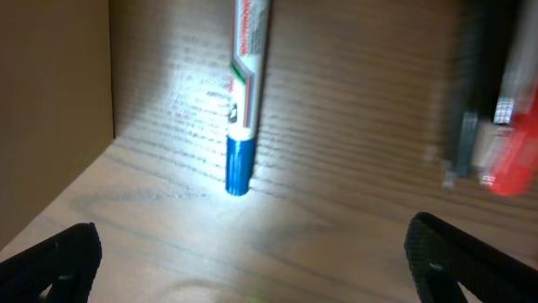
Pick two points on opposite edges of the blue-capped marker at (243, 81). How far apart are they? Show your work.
Actual size ≈ 1.4 cm
Edge pixels: (231, 81), (261, 83)
Size in the image = √((261 − 231)² + (83 − 81)²) = 30 px
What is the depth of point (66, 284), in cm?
8.3
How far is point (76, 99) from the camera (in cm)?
13.8
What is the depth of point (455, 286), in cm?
7.9
